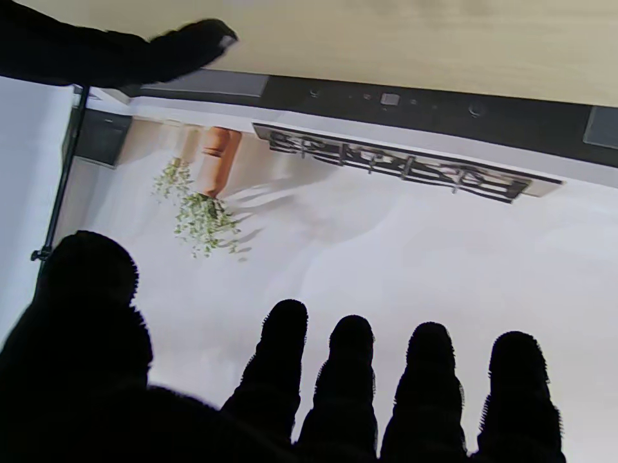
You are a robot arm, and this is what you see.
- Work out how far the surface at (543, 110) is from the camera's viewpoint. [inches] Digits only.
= 17.2
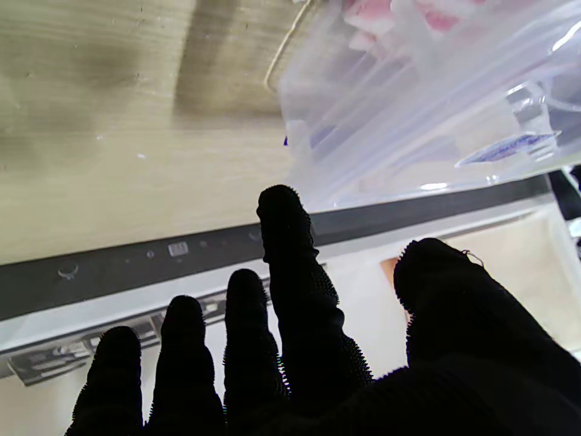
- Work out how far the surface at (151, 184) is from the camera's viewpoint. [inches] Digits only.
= 10.7
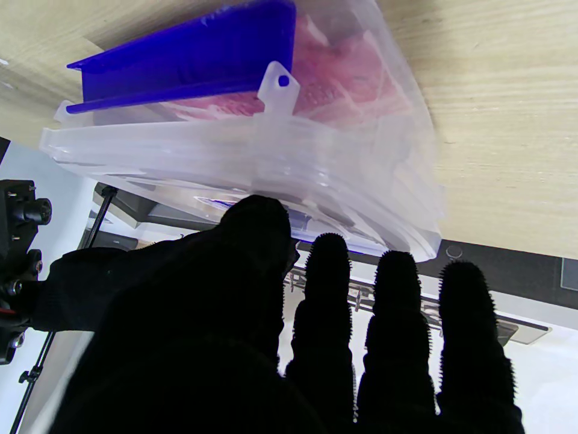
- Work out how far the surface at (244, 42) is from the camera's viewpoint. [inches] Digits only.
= 4.6
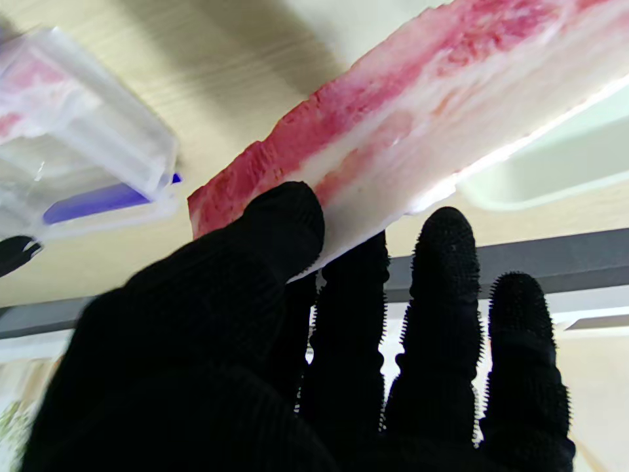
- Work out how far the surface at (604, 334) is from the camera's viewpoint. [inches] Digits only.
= 16.2
